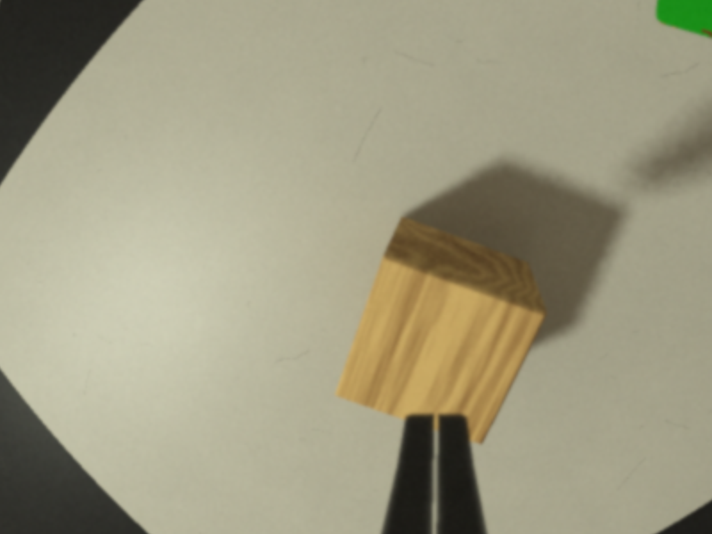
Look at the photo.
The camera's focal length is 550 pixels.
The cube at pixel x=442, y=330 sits 5.2 inches from the camera.
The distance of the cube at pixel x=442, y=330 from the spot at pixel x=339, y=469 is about 4.0 inches.
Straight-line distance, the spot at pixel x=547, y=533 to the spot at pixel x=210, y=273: 6.7 inches.
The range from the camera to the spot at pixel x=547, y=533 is 7.9 inches.
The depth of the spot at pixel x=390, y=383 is 5.5 inches.
